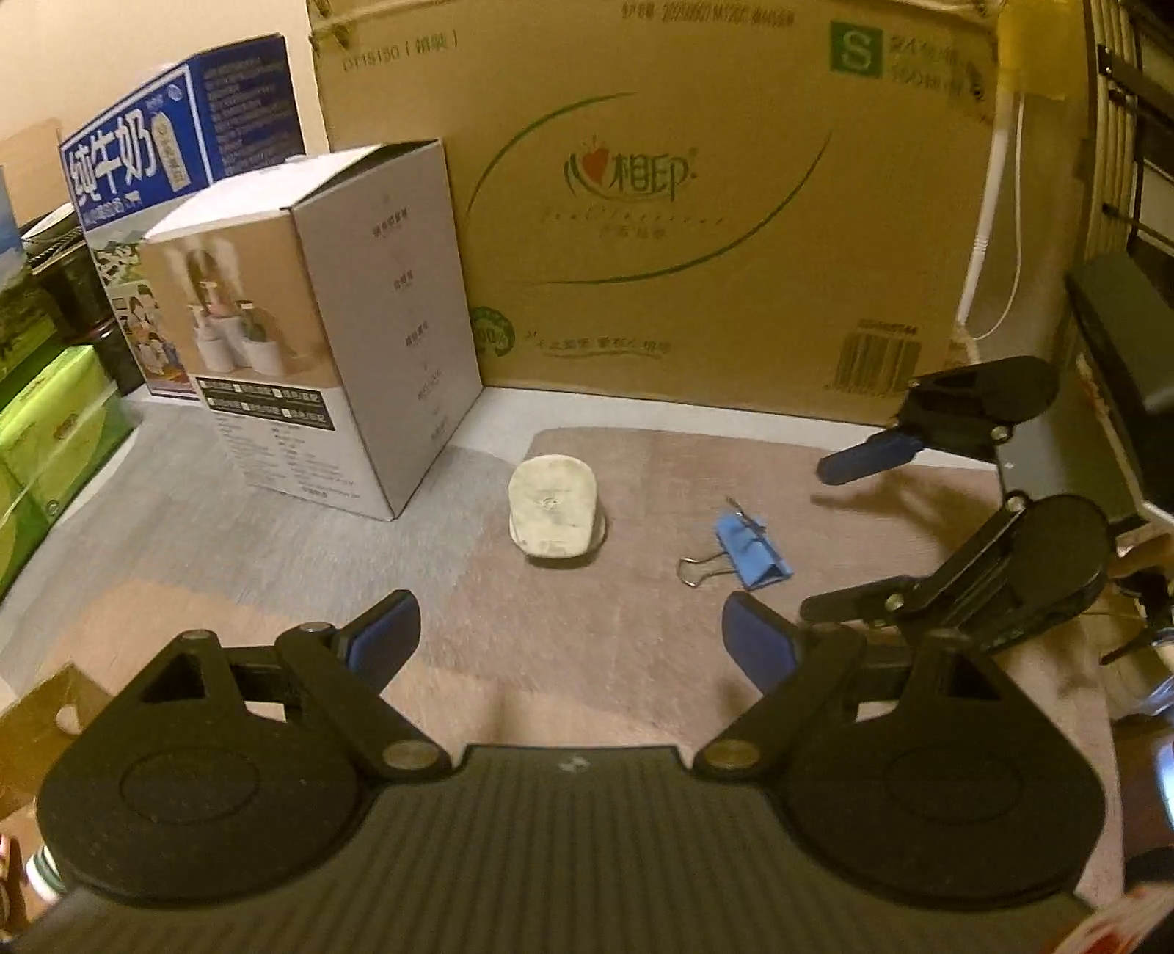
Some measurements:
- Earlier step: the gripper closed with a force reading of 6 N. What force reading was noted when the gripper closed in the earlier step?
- The force reading noted was 6 N.
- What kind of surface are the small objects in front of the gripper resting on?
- They are resting on a flat surface with a brownish-pink, cloth-like covering.
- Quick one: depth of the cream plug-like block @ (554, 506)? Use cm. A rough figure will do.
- 26 cm.
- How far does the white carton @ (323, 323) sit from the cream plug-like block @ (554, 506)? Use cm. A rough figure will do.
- 14 cm.
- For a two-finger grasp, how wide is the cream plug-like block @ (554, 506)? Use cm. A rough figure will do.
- 4 cm.
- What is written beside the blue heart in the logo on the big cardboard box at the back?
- The heart in the logo is red, not blue, and the Chinese characters beside it read 相印.
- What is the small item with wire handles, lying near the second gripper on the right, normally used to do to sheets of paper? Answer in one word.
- Clipping
